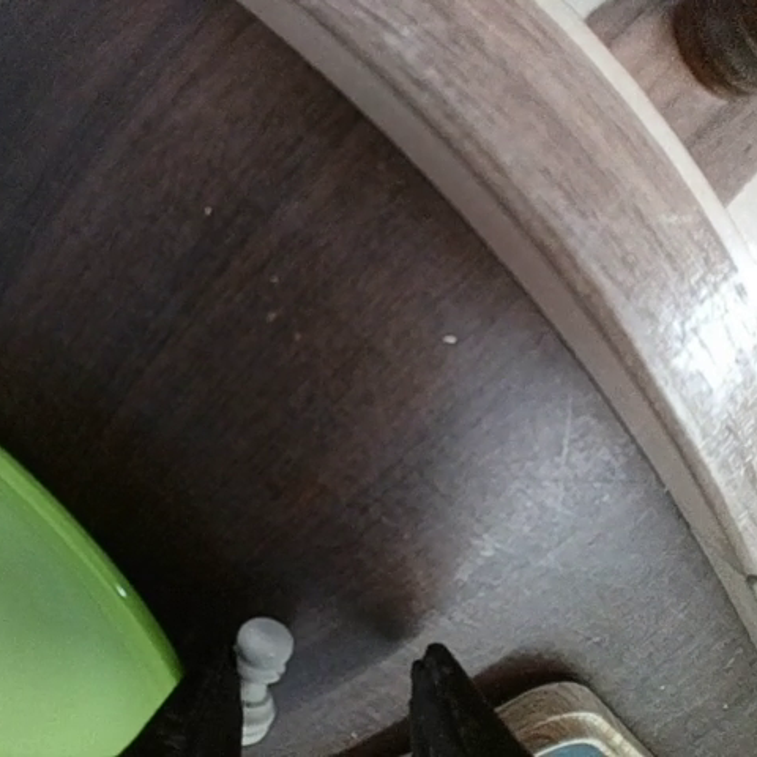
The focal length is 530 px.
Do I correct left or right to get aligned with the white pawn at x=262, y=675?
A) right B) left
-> B
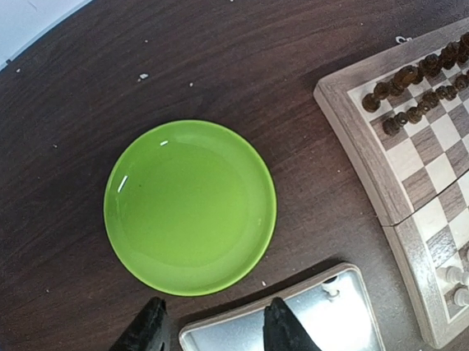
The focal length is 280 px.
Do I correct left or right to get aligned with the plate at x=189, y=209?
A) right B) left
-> B
